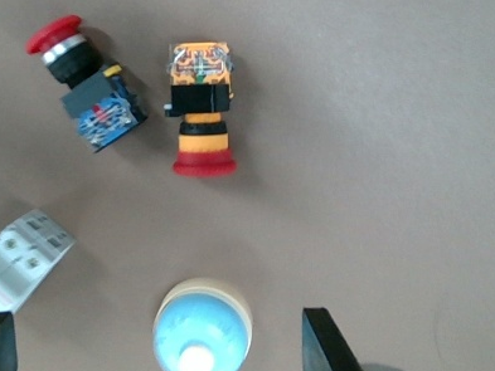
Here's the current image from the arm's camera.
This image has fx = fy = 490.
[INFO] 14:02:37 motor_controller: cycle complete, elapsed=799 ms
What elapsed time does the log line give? The elapsed time is 799 ms.
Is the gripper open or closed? The gripper is open.
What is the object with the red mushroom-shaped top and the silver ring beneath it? It looks like an emergency stop push button.
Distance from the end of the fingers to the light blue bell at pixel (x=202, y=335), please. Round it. The light blue bell at pixel (x=202, y=335) is 14 centimetres away.
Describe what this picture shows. Two red-topped push-button switches, a white block with holes in it and a round light blue domed object lie on a plain greyish surface, with dark gripper fingers at the bottom edge.
